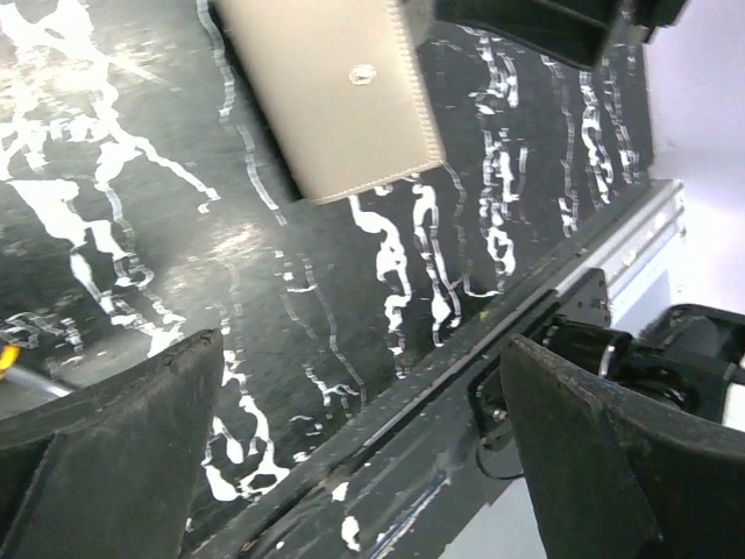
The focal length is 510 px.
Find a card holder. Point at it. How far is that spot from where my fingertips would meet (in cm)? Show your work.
Where the fingertips would meet: at (360, 344), depth: about 14.9 cm
Card holder: at (324, 49), depth: about 22.9 cm
Forward = object depth - fingertip depth = 22.9 - 14.9 = 8.0 cm
Right of the fingertips: about -1.8 cm
Down from the fingertips: about -12.5 cm
Distance = sqrt(forward^2 + right^2 + down^2) = sqrt(8.0^2 + (-1.8)^2 + (-12.5)^2) = 14.9 cm
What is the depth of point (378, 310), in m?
0.32
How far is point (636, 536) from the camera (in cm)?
7.7
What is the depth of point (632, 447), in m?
0.08
